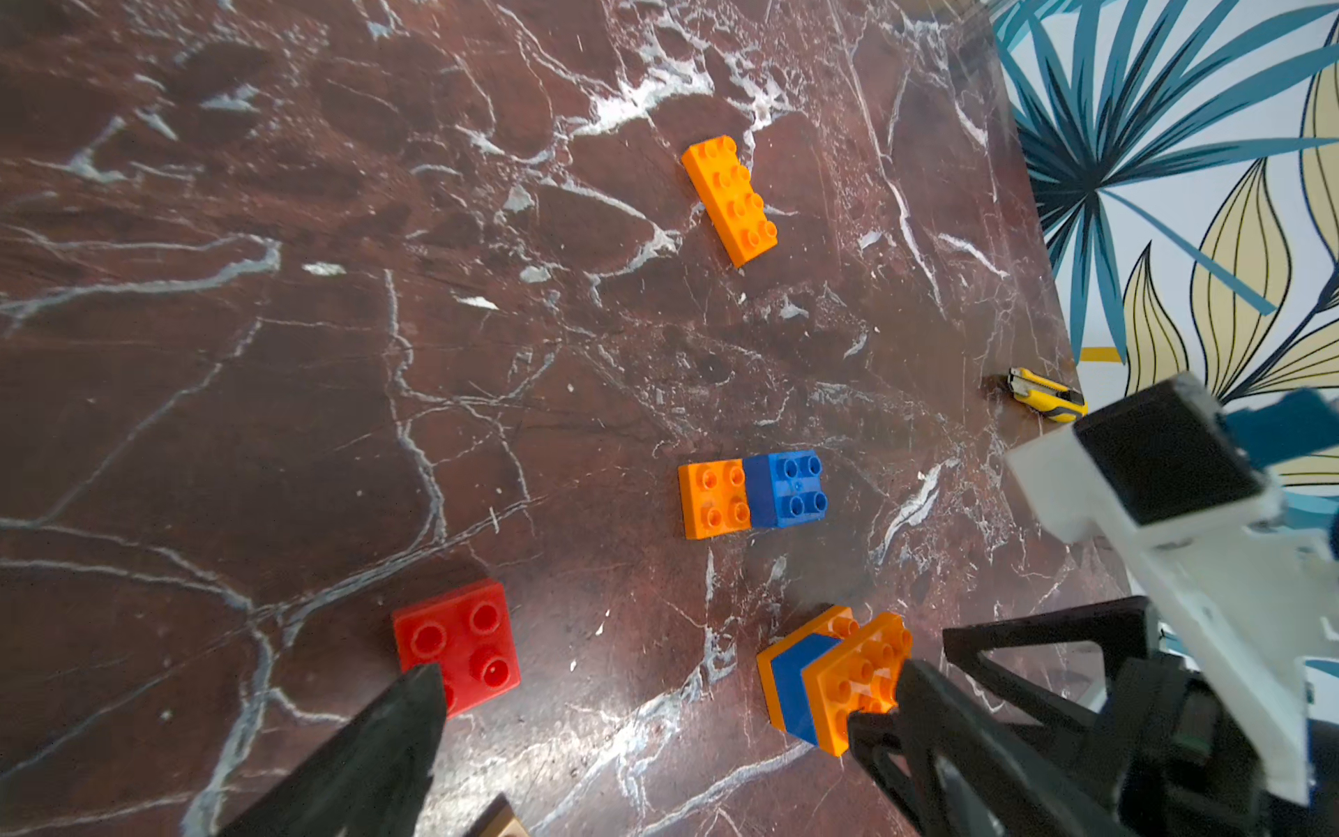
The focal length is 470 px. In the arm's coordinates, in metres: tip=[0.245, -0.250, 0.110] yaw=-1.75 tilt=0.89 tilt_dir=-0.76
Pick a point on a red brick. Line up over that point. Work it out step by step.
Red brick: pixel (456, 653)
Spot straight below the gripper: (520, 619)
Offset right in the picture ≈ -0.025 m
Offset up in the picture ≈ -0.004 m
Picture right, in the arm's axes = (cos(yaw), sin(yaw)) = (cos(-1.75), sin(-1.75)) = (-0.178, -0.984)
Picture up, in the arm's axes = (-sin(yaw), cos(yaw)) = (0.984, -0.178)
Move = offset right · picture right + offset up · picture up = -0.025 · (-0.178, -0.984) + (-0.004) · (0.984, -0.178) = (0.001, 0.025) m
Goal = tip + move = (0.245, -0.250) + (0.001, 0.025) = (0.246, -0.225) m
Length of the move = √(0.001² + 0.025²) = 0.025 m
Lined up before the move (within 0.02 m)? 0.025 ≥ 0.02, so no
